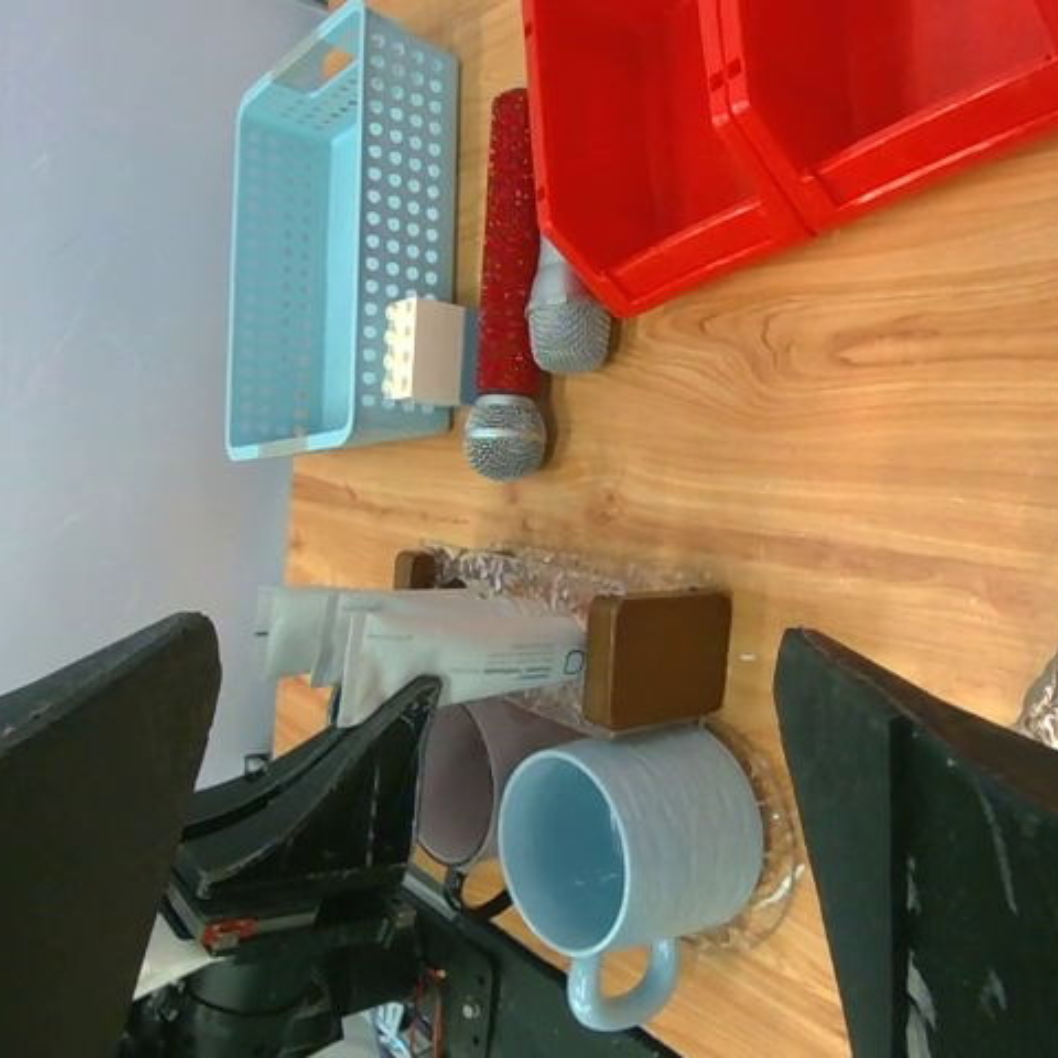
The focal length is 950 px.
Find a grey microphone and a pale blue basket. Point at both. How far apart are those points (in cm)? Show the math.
Grey microphone: pixel (569, 320), depth ≈ 50.8 cm
Pale blue basket: pixel (386, 159), depth ≈ 61.8 cm
Offset across the image ≈ 17.3 cm
Depth offset = 61.8 − 50.8 = 11.0 cm
Total distance = √(offset across the image² + depth offset²) = √(17.3² + 11.0²) = 20.5 cm
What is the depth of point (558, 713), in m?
0.465
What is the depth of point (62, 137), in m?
0.755
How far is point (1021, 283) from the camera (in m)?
0.363
